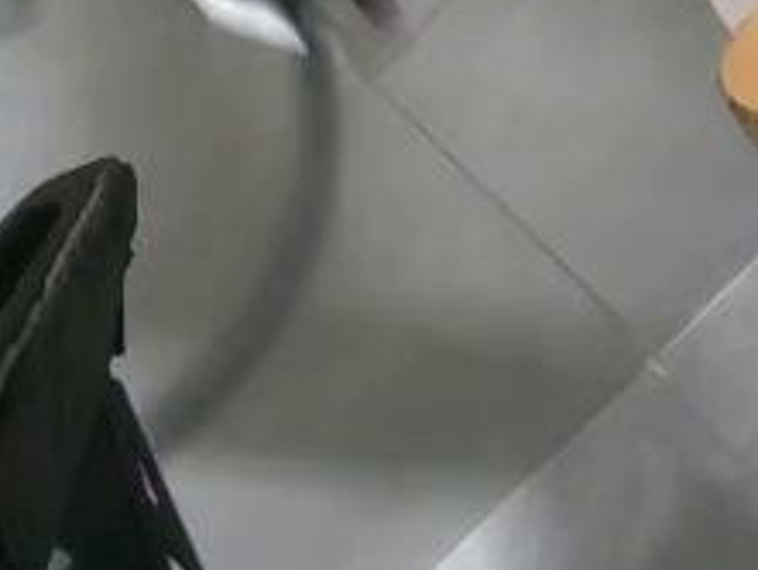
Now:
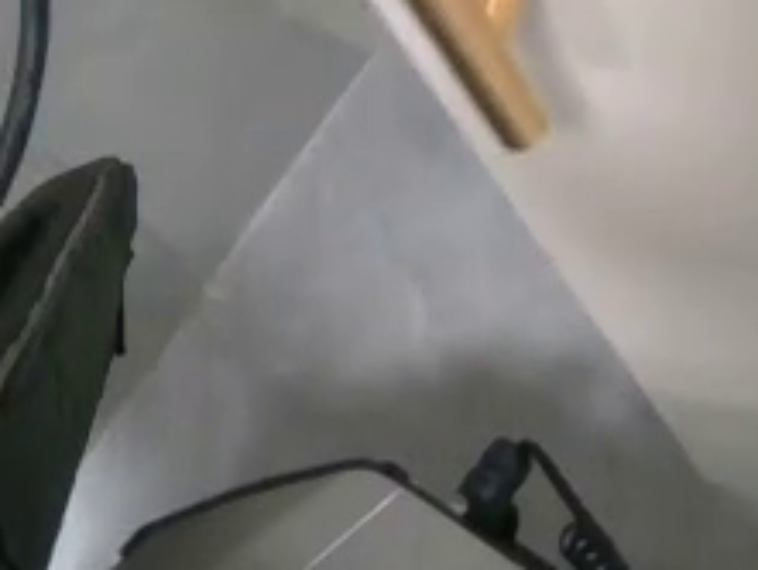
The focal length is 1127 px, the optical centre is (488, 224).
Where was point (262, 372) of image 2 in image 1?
[693, 467]
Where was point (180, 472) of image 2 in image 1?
[592, 549]
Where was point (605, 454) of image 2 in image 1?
out of view
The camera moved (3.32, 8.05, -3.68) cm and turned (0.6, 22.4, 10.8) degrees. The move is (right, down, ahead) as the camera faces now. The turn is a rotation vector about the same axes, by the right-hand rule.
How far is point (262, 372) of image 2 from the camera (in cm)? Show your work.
Same point in image 1: (693, 467)
Lens distortion: small
Without the rotation = (693, 467) rotated by (-0.6, -22.4, -10.8) degrees = (293, 478)
Parallax in y = 478 - 372 = 106 px
Pixels from centre = 478 - 224 = 254 px
Depth = (focal length * move down - pixels from centre * move ahead) / parallax = (1127 * 8.05 - 254 * (-3.68)) / 106 = (9072.35 - (-934.72)) / 106 = 10007.07 / 106 = 94.4 cm
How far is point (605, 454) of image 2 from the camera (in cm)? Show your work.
Same point in image 1: out of view, so can't triangulate
Estimated depth ≈ 79.0 cm
